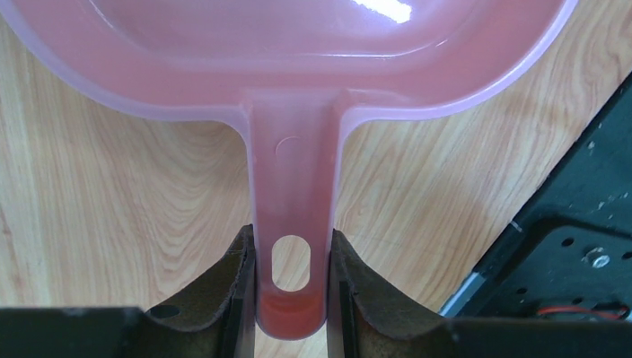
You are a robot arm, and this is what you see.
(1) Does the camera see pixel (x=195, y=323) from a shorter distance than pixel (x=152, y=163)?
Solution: yes
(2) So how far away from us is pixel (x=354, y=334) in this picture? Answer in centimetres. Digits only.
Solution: 7.8
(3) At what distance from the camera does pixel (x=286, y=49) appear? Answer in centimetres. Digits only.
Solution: 12.5
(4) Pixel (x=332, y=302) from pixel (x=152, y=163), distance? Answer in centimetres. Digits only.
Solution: 10.4
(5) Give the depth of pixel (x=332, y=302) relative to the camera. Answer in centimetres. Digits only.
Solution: 11.8
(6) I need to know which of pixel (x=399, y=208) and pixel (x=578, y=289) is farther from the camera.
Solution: pixel (x=578, y=289)
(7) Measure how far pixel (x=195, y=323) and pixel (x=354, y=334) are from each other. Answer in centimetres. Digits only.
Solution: 3.2
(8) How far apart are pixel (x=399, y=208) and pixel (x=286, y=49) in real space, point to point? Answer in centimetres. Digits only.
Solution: 10.5
